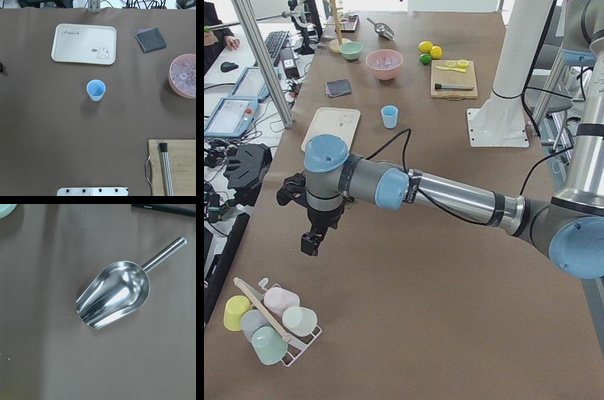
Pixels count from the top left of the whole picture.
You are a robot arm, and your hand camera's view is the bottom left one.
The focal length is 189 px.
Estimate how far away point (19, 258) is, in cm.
38.0
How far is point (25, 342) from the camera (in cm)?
37.3
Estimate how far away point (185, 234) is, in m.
0.401
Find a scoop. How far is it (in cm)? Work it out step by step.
Location: (114, 296)
Endpoints: (116, 262), (148, 294)
Span in the image = sqrt((148 - 116)**2 + (294 - 262)**2) = 45 px
Real span ~ 8.8 cm
Distance from the camera = focal length * real span / span in the image = 189 * 8.8 / 45 = 37.0 cm
